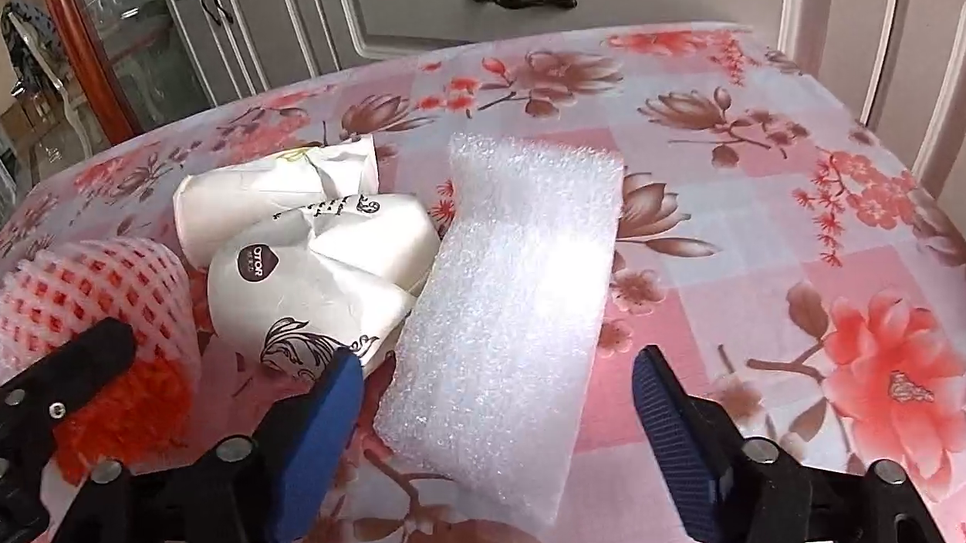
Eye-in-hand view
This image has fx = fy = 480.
Please work out how wide the white foam sheet near (483, 404) is. 50 millimetres
